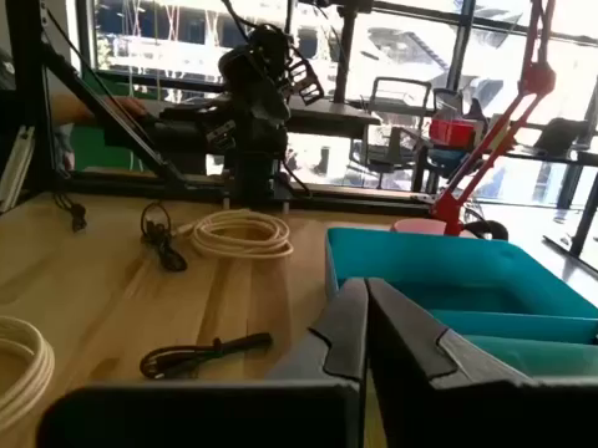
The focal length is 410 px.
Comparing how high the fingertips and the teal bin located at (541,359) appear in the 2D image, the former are higher.
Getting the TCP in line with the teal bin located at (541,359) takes 151 mm to the right and 152 mm down.
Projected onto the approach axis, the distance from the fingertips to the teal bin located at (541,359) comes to 159 mm.
